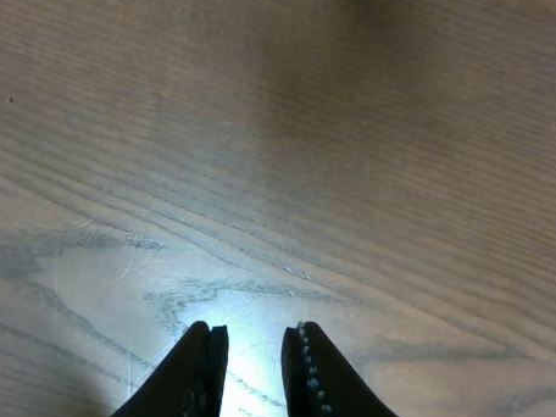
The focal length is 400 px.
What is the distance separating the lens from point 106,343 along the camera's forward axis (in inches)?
8.79

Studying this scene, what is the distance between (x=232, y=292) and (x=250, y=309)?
0.048 ft

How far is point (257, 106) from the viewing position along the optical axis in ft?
0.70

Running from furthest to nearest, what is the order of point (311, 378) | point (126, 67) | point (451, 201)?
point (451, 201)
point (126, 67)
point (311, 378)

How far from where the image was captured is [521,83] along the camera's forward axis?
0.726 ft

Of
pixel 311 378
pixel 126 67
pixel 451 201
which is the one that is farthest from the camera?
pixel 451 201

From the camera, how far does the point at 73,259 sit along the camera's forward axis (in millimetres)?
216

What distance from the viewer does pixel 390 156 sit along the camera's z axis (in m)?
0.22

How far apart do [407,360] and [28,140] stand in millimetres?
248

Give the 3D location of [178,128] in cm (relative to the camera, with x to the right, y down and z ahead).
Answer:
(-5.4, -4.3, 21.2)

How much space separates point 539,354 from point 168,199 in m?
0.23

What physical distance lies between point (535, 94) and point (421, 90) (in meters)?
0.06

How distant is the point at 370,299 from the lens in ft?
0.76

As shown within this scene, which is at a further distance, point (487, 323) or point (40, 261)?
point (487, 323)

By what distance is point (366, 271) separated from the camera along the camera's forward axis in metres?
0.23

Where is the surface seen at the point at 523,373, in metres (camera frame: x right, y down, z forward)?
(0.145, 0.098, 0.242)

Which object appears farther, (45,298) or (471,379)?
(471,379)

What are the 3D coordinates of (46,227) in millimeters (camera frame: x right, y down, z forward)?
(-129, 11, 213)

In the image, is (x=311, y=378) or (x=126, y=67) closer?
(x=311, y=378)

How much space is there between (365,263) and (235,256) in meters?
0.07

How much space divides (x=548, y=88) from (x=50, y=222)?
28.4 cm

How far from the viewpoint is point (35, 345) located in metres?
0.22

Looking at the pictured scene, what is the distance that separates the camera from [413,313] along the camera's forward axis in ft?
0.77
